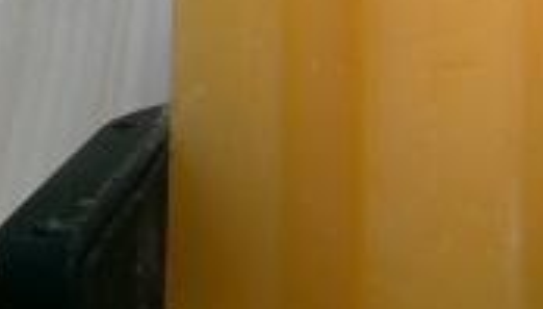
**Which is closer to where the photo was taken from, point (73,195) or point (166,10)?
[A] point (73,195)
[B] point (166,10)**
[A]

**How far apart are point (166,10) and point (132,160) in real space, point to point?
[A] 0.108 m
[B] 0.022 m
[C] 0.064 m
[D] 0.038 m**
[A]

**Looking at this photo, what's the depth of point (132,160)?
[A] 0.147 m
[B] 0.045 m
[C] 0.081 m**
[C]

